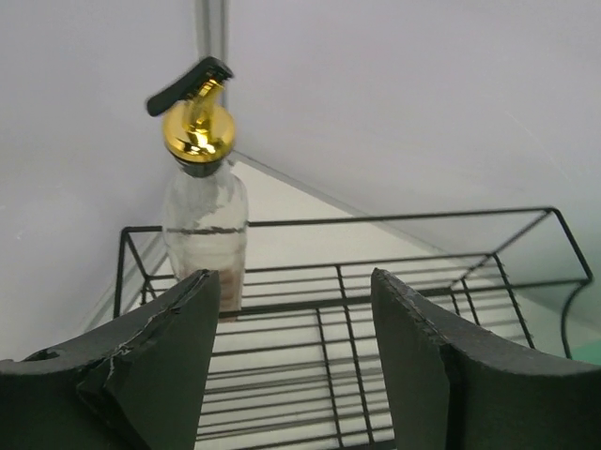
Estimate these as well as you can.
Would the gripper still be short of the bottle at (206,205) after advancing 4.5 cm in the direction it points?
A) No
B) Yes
B)
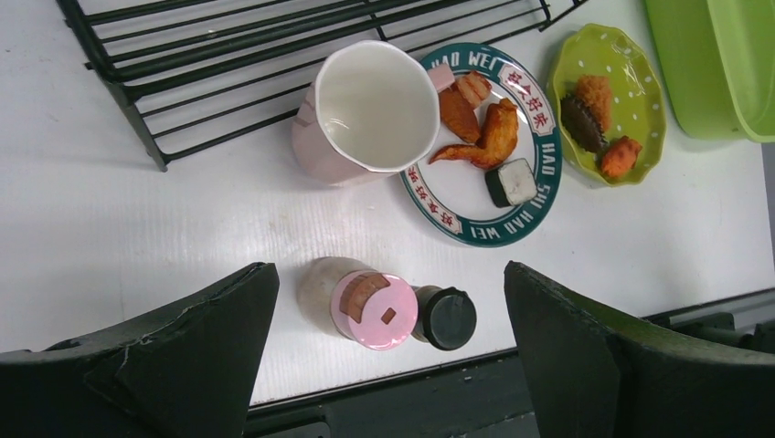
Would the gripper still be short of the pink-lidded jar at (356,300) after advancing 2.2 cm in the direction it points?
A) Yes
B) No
A)
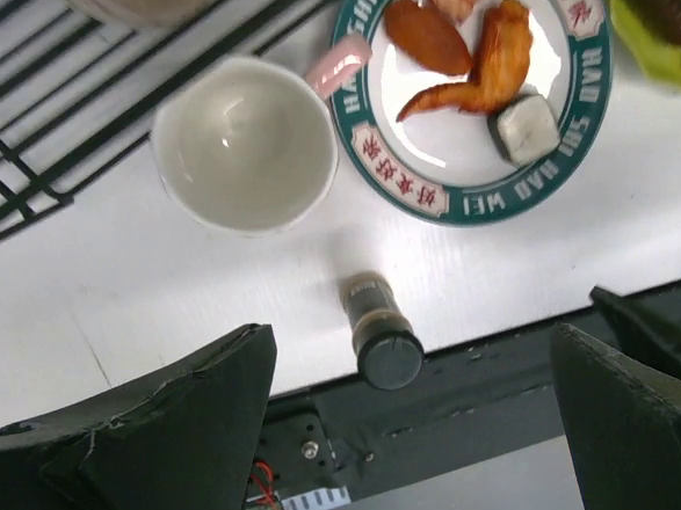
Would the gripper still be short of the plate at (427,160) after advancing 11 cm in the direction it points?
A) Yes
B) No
A)
